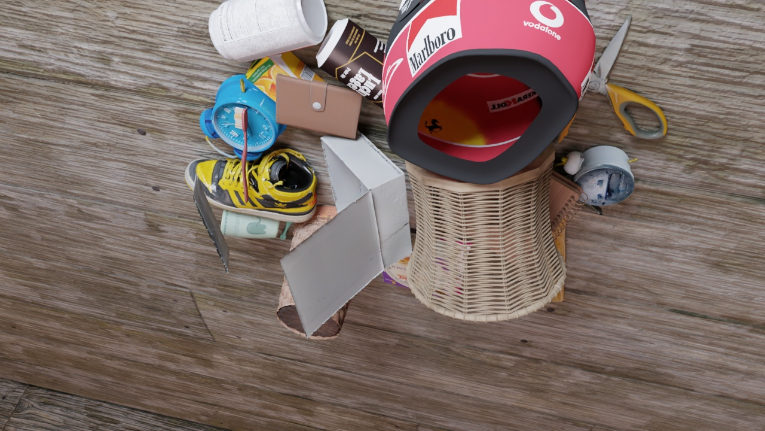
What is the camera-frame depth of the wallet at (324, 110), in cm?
77.8
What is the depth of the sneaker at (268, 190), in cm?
94.1
